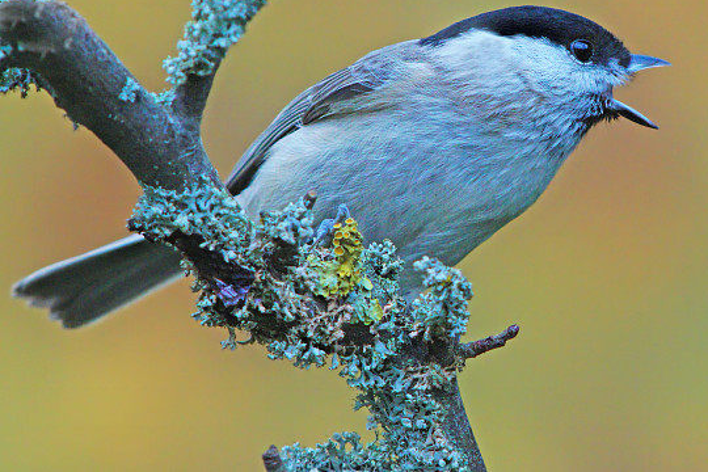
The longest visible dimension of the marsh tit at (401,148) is 4.4 inches.
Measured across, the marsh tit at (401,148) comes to 1.4 inches.
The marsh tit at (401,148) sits 9.0 inches from the camera.
